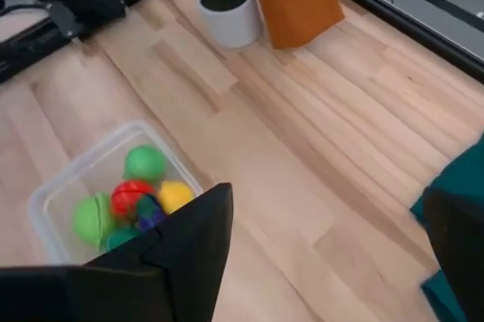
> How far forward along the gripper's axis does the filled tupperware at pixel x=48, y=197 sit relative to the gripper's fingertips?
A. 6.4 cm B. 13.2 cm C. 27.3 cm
C.
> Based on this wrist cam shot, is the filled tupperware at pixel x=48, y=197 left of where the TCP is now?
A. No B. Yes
B.
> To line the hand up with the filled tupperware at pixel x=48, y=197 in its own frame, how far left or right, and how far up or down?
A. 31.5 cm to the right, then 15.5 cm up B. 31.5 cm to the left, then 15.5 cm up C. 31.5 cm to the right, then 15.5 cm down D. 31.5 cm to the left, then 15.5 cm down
D.
